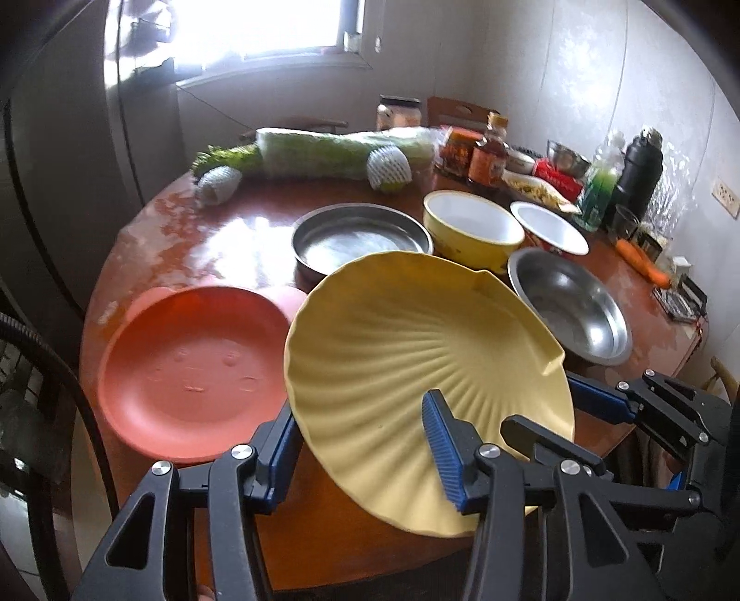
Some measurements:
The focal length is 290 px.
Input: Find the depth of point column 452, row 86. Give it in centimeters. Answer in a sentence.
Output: Measured from the camera, point column 452, row 86 is 108.2 centimeters away.
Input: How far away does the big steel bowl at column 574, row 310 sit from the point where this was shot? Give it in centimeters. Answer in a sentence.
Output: The big steel bowl at column 574, row 310 appears at a camera distance of 24.8 centimeters.
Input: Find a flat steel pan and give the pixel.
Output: column 361, row 236
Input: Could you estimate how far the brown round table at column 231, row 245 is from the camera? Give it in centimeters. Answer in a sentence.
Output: From the lens, the brown round table at column 231, row 245 is about 27.9 centimeters away.
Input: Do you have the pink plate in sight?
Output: Yep.
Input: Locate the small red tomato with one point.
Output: The camera can't see the small red tomato from here.
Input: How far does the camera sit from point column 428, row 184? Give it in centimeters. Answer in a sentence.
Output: From where the picture was taken, point column 428, row 184 is about 43.7 centimeters away.
